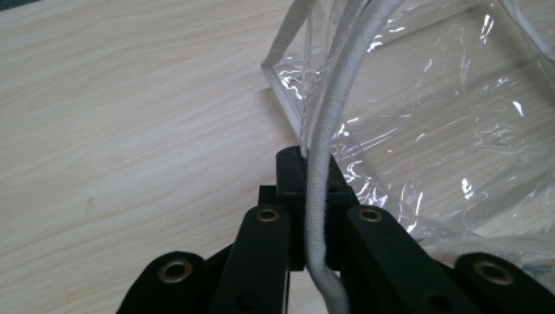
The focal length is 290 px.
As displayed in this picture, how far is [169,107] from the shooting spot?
25.6 centimetres

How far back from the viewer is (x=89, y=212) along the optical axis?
23.0 cm

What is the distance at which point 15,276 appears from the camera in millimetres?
217

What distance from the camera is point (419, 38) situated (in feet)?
0.938

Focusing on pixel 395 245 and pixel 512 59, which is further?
pixel 512 59

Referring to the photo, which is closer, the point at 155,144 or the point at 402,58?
the point at 155,144

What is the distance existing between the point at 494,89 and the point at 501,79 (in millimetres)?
16

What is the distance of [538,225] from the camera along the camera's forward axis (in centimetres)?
24.1

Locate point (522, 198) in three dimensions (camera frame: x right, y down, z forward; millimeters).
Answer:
(215, 36, 247)

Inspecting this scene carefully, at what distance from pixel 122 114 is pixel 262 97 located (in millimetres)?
126

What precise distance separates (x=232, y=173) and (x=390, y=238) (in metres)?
0.188

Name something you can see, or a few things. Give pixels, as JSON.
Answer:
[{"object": "white rope handle", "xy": [323, 157]}]

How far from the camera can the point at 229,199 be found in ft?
0.778

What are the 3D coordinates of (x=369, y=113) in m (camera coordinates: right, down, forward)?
(0.085, -0.041, 0.262)

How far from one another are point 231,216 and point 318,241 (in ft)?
0.543

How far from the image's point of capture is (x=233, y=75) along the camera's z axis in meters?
0.267

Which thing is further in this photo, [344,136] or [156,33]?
[156,33]

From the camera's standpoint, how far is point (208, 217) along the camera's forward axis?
23.3 cm
